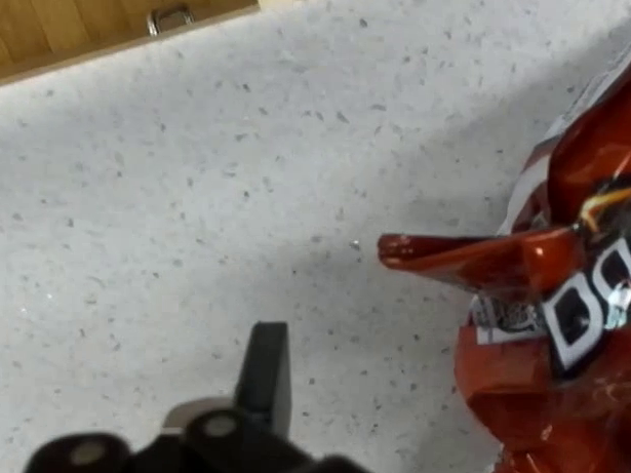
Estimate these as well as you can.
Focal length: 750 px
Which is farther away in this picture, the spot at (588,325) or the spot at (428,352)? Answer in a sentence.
It's the spot at (428,352).
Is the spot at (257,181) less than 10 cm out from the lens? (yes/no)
no
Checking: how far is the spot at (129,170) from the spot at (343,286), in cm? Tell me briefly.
roughly 7.4 cm
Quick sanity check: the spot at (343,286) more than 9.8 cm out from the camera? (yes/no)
yes
